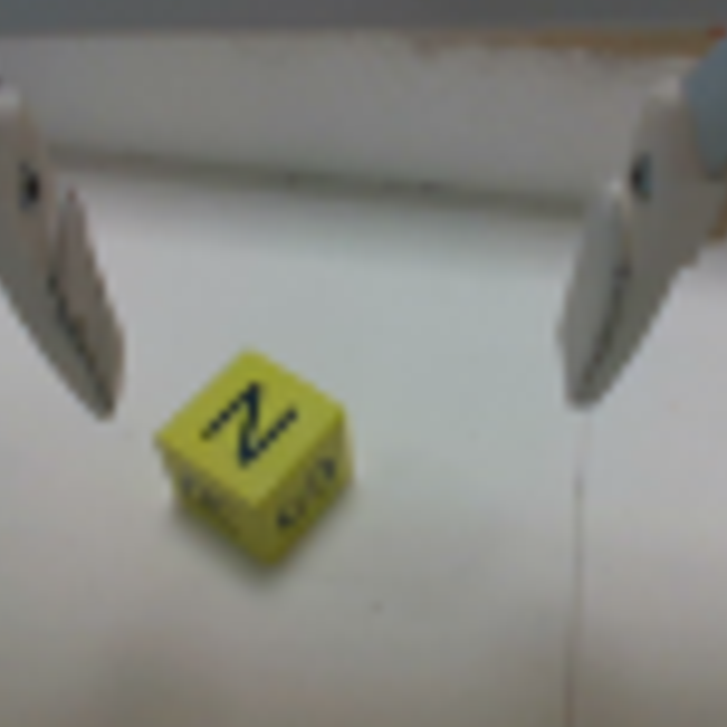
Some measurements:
Q: Where in the image can you see a yellow block?
A: (263, 444)
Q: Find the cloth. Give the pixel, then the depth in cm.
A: Not in view
Q: Quick one: depth of the spot at (196, 530)? Use cm.
A: Roughly 27.2 cm
